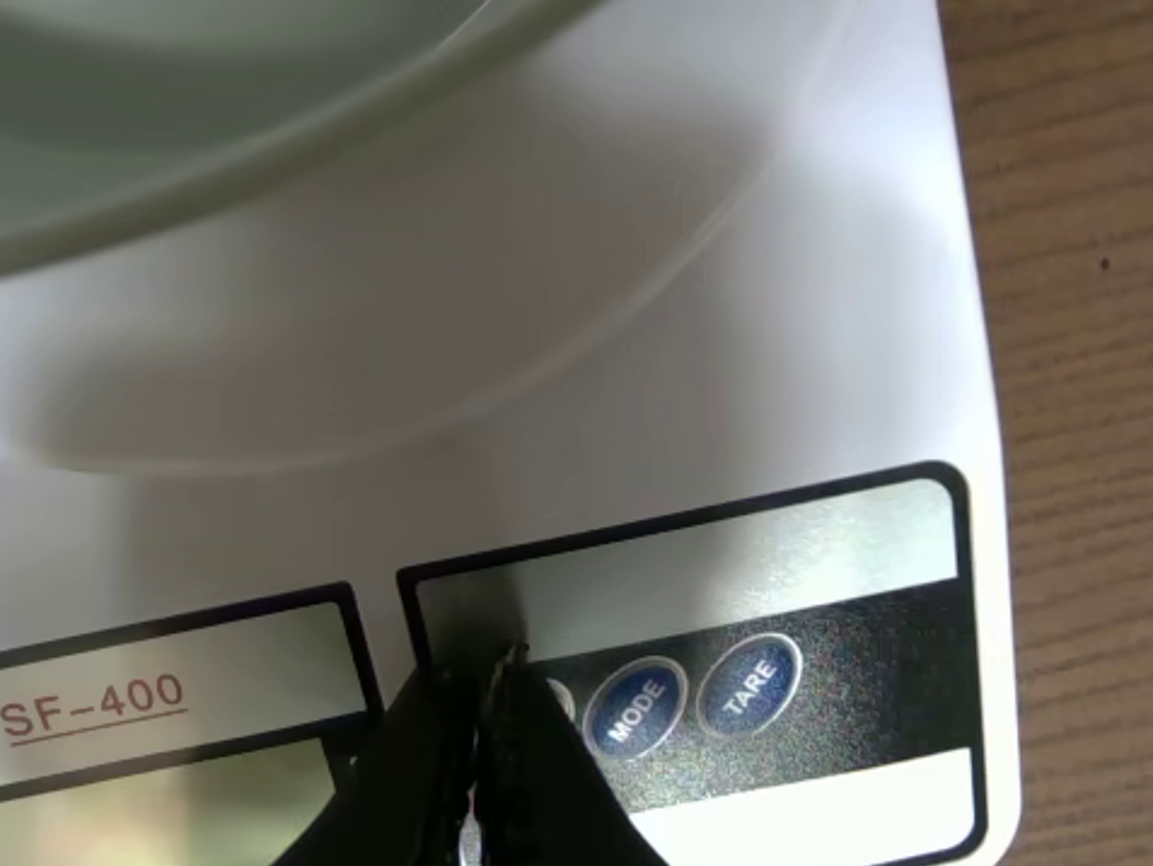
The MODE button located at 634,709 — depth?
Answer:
about 9.8 cm
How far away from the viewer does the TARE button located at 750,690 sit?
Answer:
about 9.8 cm
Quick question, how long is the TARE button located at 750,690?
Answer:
about 1.5 cm
